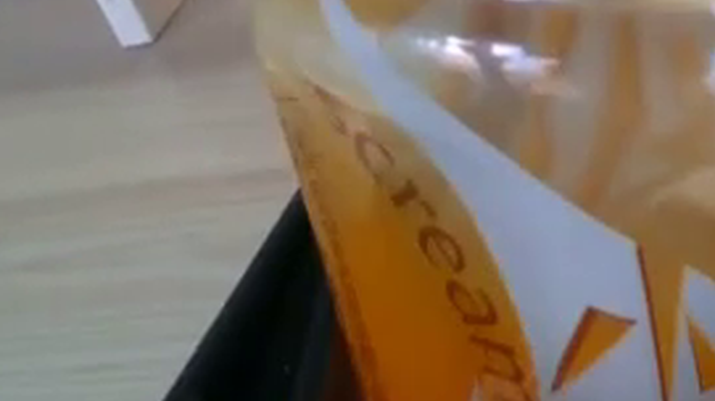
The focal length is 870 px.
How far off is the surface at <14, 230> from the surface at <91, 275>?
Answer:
My estimate is 5.9 cm.
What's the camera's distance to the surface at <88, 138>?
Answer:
Estimated at 41.7 cm.
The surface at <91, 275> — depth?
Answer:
It's about 33.4 cm away.
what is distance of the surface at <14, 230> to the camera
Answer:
Depth: 37.5 cm.
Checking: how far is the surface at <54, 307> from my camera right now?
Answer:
Around 32.7 cm.
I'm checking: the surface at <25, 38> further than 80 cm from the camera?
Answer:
Nope
